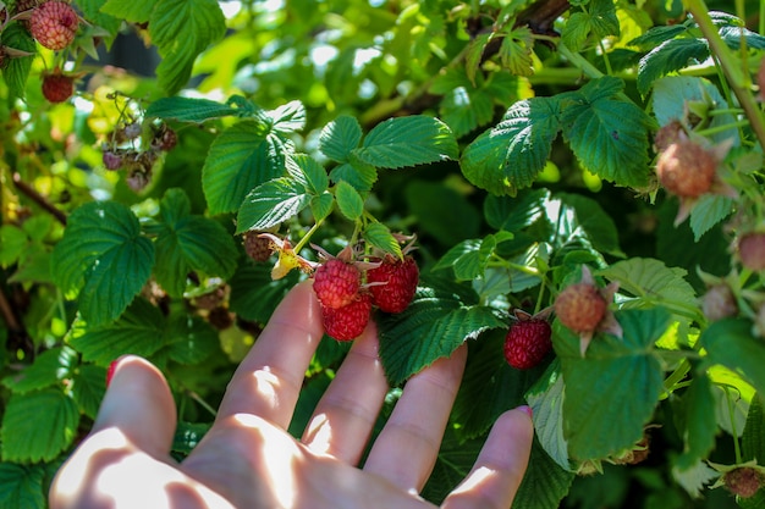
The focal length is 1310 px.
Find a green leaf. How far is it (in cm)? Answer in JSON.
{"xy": [610, 383], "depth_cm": 44.6}
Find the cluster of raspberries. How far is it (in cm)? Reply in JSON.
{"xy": [361, 294], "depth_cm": 51.6}
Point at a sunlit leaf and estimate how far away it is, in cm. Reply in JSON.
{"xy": [103, 260], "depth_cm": 57.6}
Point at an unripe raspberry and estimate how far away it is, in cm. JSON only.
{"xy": [687, 169], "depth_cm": 42.4}
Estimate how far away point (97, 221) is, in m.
0.587
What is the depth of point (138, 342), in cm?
60.0
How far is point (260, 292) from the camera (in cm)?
61.1
